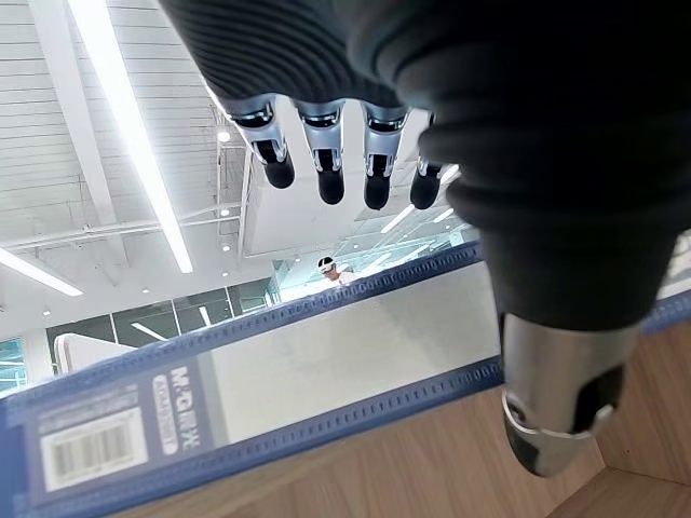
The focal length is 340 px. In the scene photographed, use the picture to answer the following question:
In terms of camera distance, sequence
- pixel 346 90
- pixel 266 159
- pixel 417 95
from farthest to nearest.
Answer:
1. pixel 266 159
2. pixel 346 90
3. pixel 417 95

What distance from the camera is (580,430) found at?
0.235 ft

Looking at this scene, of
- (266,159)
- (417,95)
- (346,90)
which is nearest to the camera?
(417,95)

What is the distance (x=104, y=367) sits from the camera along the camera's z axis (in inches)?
3.54

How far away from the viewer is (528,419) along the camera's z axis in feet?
0.25

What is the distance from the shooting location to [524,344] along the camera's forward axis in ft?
0.22

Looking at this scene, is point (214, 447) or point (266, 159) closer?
point (214, 447)

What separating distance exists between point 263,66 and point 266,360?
7.1cm

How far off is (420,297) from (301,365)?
0.04 meters

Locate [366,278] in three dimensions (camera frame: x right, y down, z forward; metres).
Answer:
(0.004, 0.000, 0.097)

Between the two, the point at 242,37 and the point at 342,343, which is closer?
the point at 242,37

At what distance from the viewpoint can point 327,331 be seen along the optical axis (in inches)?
3.69

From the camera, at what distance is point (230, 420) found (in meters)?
0.09

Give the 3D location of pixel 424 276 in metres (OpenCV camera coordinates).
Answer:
(0.020, -0.001, 0.096)

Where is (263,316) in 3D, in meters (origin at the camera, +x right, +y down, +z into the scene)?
(-0.025, 0.011, 0.095)

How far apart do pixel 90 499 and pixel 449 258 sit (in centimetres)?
11.2

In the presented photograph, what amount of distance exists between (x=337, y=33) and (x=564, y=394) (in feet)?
0.28

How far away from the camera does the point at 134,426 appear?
8.7cm

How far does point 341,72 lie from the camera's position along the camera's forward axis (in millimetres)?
75

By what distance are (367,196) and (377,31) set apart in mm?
155

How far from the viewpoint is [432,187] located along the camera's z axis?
0.19 m

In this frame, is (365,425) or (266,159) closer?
(365,425)

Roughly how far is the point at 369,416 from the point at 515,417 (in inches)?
1.38
